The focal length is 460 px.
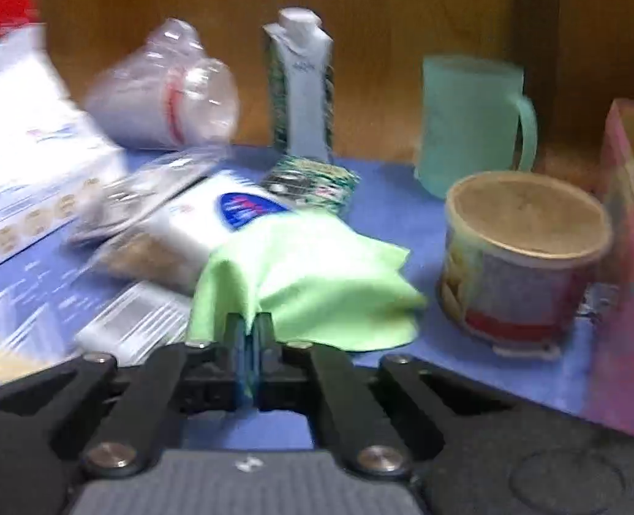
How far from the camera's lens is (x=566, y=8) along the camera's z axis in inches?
10.46

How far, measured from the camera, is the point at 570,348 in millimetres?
172

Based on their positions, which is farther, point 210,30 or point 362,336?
point 210,30

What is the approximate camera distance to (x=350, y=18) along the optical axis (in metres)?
0.339

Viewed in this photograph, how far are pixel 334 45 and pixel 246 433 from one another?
0.321 metres

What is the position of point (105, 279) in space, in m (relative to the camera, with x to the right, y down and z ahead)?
(-0.106, 0.013, 0.212)

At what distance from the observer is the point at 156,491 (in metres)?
0.051

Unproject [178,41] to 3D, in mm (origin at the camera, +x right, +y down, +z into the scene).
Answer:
(-124, -199, 371)

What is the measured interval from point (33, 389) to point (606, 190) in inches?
10.67

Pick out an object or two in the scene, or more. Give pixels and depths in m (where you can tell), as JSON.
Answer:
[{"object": "clear plastic cup", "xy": [166, 98]}, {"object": "teal mug", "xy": [472, 128], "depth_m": 0.256}, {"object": "carton", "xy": [301, 79], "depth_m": 0.314}, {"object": "paper cup", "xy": [521, 263], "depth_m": 0.148}, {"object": "light green cloth", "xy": [307, 281], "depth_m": 0.145}]

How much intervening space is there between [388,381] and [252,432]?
7.6cm

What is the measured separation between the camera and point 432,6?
1.044 ft

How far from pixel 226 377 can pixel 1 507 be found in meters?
0.056

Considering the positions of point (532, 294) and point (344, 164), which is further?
point (344, 164)

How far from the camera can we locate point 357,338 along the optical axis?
0.524 feet

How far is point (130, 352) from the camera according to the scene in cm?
16.5

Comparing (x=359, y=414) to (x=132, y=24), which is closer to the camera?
(x=359, y=414)

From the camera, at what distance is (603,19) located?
0.259 m
